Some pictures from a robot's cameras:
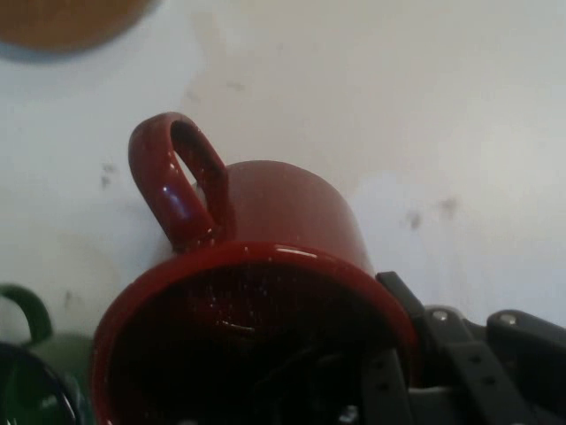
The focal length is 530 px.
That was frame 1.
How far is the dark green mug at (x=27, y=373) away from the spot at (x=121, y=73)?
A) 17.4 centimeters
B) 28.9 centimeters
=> A
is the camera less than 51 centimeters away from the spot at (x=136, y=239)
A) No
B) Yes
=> B
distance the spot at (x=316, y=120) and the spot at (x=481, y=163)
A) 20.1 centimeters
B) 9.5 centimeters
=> B
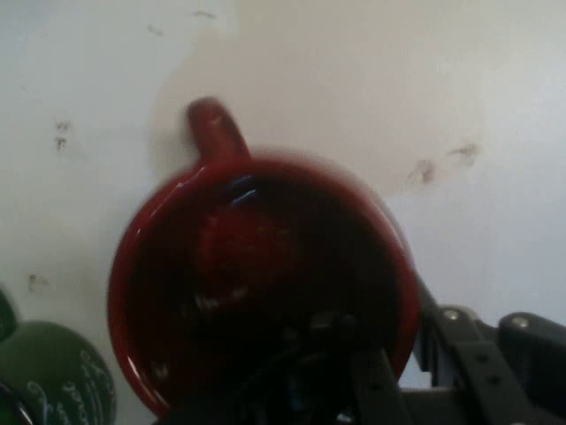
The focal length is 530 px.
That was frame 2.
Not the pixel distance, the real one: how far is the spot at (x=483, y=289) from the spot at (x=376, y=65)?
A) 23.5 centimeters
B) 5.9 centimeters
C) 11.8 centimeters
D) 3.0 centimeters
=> C
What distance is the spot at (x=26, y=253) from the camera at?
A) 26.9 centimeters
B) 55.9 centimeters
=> A
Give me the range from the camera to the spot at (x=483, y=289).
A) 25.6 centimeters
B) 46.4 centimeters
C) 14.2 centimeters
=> A
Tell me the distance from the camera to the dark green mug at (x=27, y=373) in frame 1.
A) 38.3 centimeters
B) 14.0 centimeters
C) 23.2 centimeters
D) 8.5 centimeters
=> C
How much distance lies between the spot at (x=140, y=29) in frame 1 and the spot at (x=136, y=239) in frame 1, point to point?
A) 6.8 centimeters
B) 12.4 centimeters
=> B
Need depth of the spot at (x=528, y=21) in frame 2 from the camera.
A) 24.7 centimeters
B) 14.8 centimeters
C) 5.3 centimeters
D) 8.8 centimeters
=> A
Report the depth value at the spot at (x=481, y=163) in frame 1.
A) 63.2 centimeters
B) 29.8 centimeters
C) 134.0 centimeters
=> B
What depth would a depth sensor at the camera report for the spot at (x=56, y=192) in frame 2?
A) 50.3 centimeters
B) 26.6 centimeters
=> B
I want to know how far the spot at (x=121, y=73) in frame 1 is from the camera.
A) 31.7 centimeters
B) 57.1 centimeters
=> A
